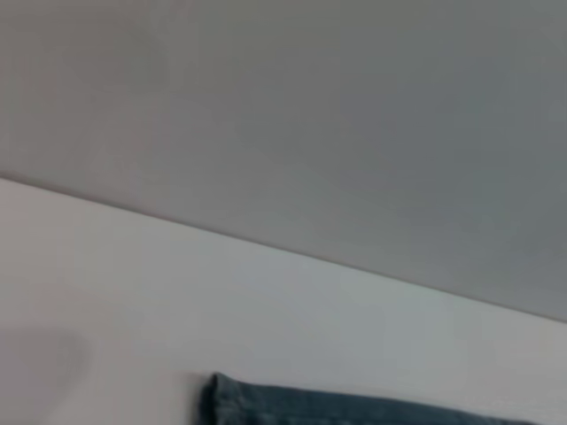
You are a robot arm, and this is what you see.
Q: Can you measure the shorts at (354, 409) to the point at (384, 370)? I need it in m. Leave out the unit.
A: 0.051
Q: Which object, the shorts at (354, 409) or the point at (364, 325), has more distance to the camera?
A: point at (364, 325)
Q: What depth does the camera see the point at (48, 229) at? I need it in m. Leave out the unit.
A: 0.306
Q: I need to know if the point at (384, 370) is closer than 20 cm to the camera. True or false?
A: False
